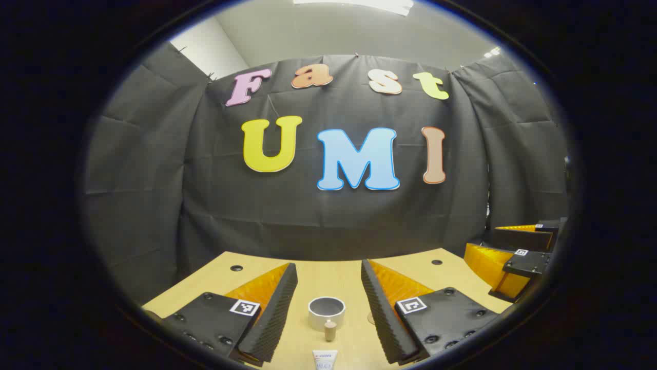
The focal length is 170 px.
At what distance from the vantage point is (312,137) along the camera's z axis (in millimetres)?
646

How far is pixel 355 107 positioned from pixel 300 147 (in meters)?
0.315

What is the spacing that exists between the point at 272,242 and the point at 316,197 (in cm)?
31.3

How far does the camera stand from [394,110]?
62.2cm

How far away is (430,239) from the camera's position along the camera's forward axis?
655 mm

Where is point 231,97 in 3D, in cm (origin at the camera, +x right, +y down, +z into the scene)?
(-51.5, -55.3, 62.4)

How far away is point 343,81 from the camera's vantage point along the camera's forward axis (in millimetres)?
618

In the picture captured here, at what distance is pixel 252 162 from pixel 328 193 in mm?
363

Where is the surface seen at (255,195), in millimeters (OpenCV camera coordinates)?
(-315, 24, 664)

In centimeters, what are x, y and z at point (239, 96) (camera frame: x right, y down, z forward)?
(-45.9, -54.8, 62.3)

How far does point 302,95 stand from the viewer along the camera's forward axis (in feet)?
2.061

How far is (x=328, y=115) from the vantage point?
63.0 cm

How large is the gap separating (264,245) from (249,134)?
1.892ft

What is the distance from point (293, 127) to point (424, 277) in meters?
0.835

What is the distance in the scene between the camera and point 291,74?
2.059ft

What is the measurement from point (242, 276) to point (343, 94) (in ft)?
3.082

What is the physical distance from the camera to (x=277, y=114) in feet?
2.086

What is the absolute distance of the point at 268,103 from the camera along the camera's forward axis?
0.635 m
